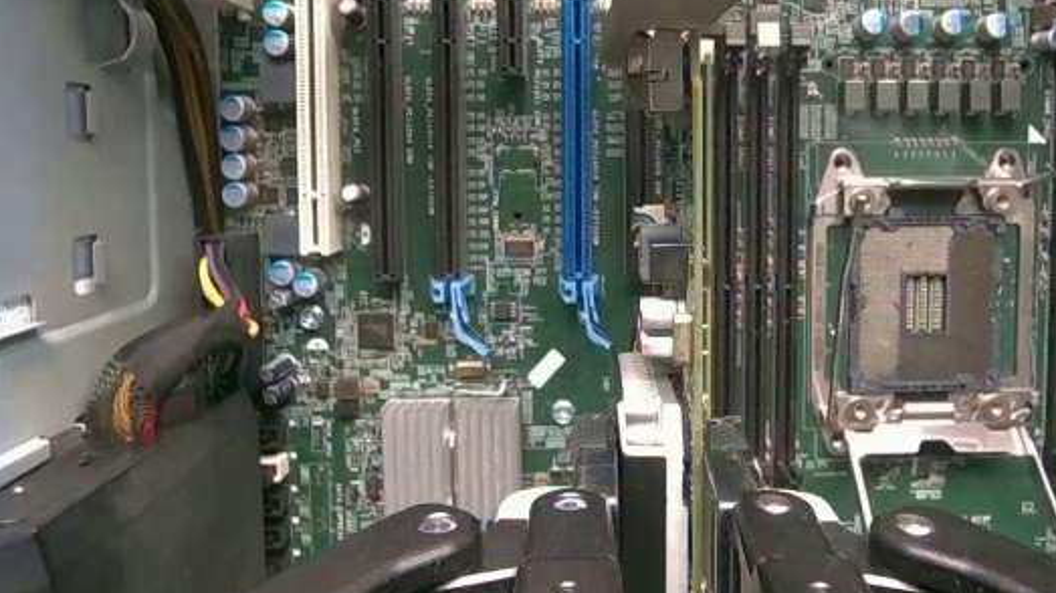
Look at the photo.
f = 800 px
Estimate the width of the square processor socket: is it above 4 inches? (Y/N)

N

The motherboard at (465, 194) is the destination. Which way should the square processor socket be pushed: left or right?

left

